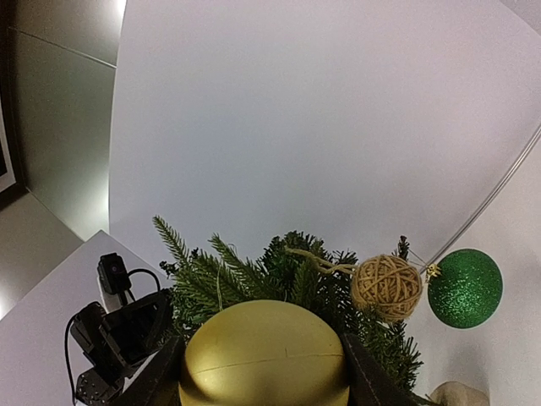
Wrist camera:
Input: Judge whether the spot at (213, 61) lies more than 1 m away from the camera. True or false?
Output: False.
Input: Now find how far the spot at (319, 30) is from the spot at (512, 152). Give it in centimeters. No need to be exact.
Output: About 43 cm.
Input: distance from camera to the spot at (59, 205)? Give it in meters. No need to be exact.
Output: About 1.27 m.
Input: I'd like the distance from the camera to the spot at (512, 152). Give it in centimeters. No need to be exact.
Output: About 40 cm.
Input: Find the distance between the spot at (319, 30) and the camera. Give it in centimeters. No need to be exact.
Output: About 45 cm.
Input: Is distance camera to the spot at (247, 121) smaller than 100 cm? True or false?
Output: True.
